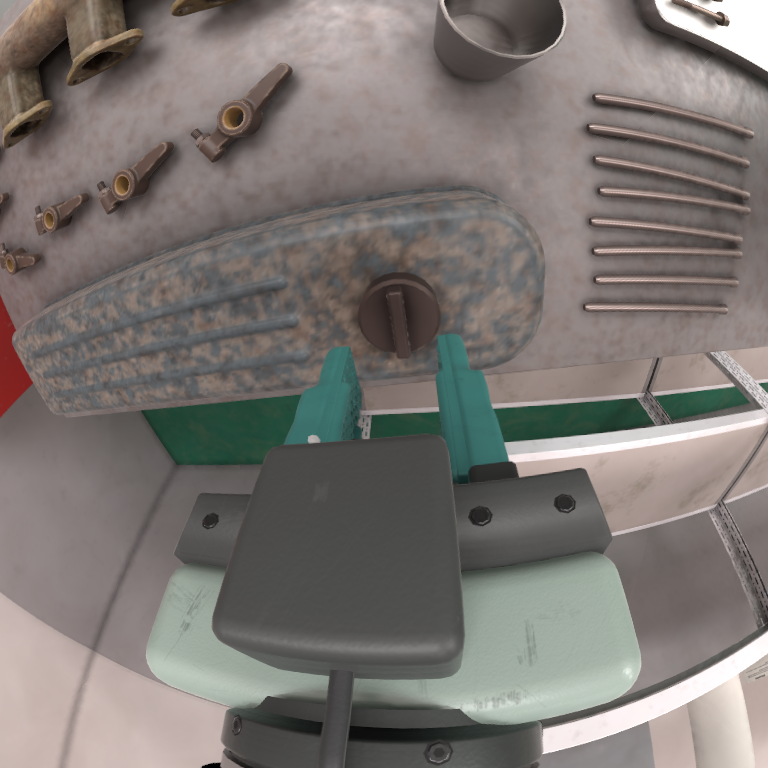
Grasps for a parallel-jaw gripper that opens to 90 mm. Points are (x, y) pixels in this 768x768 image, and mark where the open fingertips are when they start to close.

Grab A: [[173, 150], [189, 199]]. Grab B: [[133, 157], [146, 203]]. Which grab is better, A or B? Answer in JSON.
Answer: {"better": "B", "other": "finger_hits_object"}

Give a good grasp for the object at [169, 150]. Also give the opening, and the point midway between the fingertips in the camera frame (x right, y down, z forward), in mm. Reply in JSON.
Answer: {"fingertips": [[133, 154], [150, 202]], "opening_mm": 49, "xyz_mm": [-207, -176, 217]}

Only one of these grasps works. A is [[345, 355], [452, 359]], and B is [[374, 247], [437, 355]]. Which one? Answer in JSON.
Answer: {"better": "B", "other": "slips"}

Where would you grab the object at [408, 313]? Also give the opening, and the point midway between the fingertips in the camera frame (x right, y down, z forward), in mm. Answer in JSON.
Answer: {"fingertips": [[342, 307], [457, 310]], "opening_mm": 70, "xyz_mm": [10, -45, 209]}

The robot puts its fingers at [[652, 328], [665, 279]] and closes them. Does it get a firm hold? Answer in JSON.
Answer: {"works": false, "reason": "blocked"}

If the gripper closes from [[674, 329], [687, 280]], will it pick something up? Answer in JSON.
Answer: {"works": false, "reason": "blocked"}

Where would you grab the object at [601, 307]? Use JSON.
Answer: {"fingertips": [[660, 318], [666, 291]]}

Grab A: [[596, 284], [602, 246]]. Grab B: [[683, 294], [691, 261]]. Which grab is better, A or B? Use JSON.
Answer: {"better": "B", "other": "off_balance"}

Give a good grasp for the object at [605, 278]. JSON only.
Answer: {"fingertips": [[671, 292], [676, 263]]}

